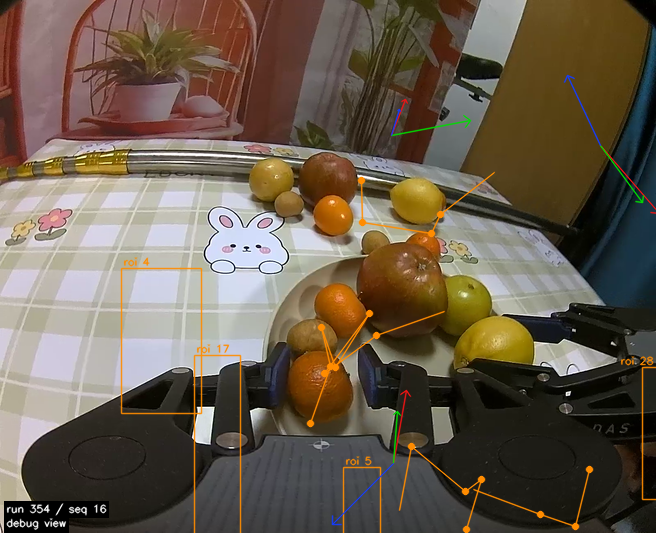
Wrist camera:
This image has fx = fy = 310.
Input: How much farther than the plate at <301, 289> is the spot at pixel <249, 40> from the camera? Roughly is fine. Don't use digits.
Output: twenty-five centimetres
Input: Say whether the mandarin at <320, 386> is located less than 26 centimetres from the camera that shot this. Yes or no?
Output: yes
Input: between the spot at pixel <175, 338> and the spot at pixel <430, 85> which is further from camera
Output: the spot at pixel <430, 85>
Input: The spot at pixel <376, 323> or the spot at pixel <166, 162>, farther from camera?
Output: the spot at pixel <166, 162>
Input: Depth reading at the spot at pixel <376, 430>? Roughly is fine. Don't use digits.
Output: fifteen centimetres
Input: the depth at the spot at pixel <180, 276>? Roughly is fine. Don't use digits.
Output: twenty centimetres
